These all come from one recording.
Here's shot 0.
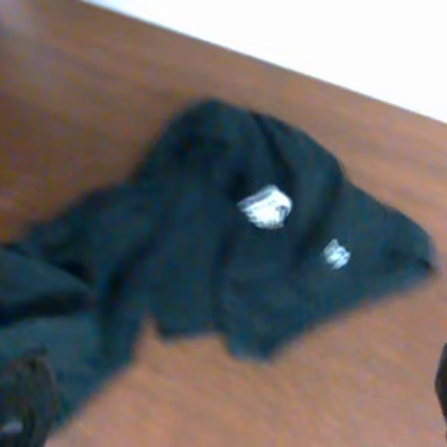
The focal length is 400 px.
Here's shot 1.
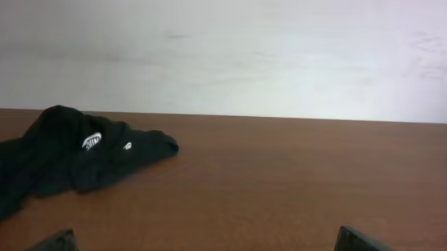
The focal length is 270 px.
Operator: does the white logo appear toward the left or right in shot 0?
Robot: right
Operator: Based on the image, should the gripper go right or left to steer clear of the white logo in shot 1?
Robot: right
